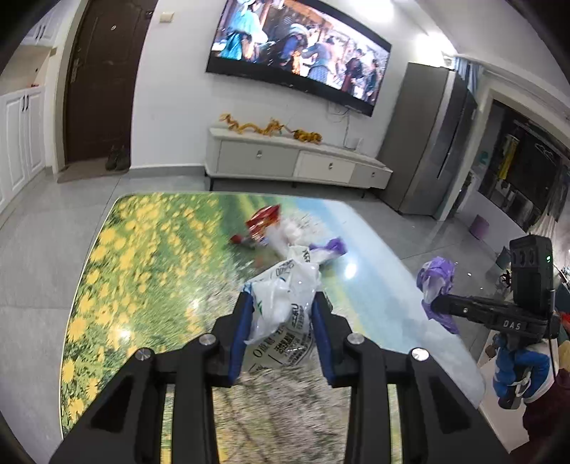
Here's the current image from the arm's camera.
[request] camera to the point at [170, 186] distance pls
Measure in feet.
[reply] 4.5 ft
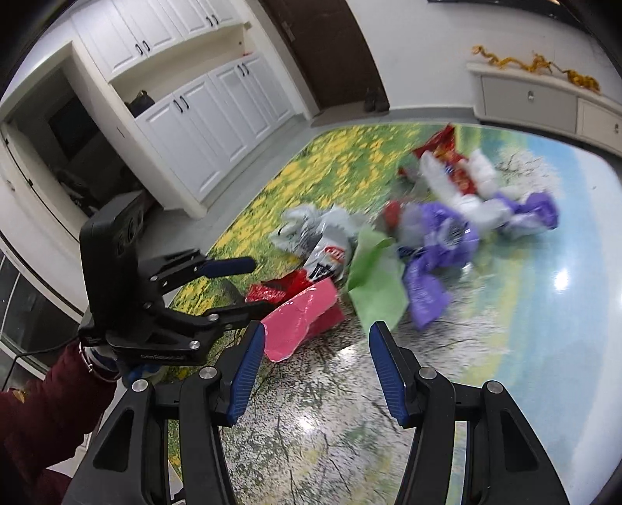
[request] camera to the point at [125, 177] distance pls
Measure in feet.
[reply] 6.7 ft
